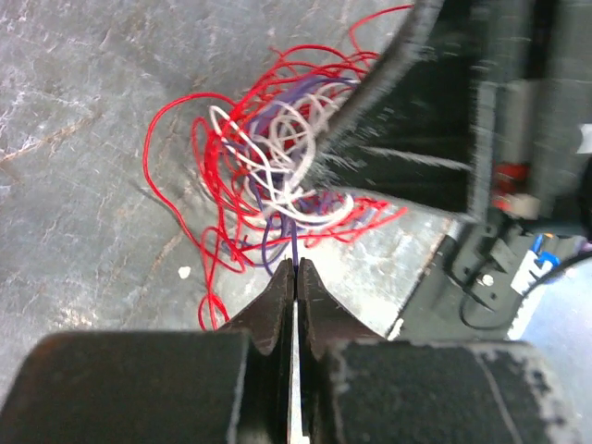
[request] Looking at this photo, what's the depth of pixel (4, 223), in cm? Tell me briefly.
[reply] Pixel (4, 223) lies at roughly 17.6 cm from the camera.
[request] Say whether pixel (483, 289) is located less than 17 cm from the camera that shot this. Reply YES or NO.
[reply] NO
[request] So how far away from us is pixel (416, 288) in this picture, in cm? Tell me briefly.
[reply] The depth of pixel (416, 288) is 28.1 cm.
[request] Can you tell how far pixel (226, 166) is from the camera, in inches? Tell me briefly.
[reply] Relative to the camera, pixel (226, 166) sits at a depth of 8.5 in.
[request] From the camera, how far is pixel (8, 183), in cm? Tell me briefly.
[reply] The distance between the lens and pixel (8, 183) is 17.6 cm.
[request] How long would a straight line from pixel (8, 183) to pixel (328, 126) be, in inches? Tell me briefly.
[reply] The Euclidean distance from pixel (8, 183) to pixel (328, 126) measures 6.2 in.
